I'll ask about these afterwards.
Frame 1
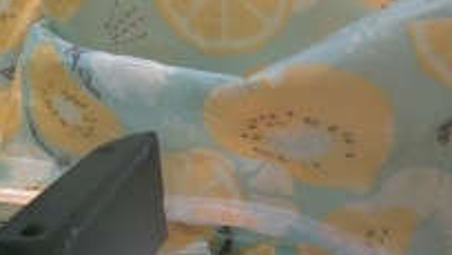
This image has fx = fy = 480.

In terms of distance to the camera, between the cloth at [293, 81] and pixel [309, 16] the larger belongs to pixel [309, 16].
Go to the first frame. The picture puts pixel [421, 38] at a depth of 11.1 centimetres.
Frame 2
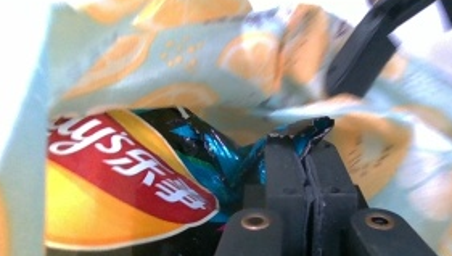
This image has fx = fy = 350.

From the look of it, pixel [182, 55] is 13.2 centimetres from the camera.
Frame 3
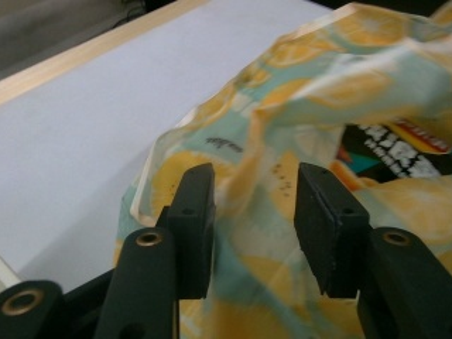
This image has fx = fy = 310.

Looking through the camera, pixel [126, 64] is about 34.1 centimetres away.
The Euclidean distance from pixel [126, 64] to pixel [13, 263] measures 22.8 centimetres.
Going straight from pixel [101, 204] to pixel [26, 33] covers 164.6 centimetres.
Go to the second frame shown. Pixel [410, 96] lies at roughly 19.7 centimetres from the camera.
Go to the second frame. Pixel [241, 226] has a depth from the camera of 7.1 centimetres.
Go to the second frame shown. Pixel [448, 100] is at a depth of 19.2 centimetres.
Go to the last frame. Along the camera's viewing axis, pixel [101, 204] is 23.8 centimetres out.
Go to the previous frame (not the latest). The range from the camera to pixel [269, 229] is 6.9 centimetres.
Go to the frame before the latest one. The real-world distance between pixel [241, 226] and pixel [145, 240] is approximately 3.3 centimetres.
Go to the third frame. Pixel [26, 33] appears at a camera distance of 146.3 centimetres.
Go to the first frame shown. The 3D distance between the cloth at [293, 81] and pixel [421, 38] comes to 3.3 centimetres.
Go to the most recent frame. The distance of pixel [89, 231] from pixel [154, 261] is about 18.5 centimetres.
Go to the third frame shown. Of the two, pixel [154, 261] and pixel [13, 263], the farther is pixel [13, 263].
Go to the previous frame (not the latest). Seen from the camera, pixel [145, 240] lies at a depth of 9.2 centimetres.
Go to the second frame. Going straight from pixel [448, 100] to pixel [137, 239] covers 18.8 centimetres.
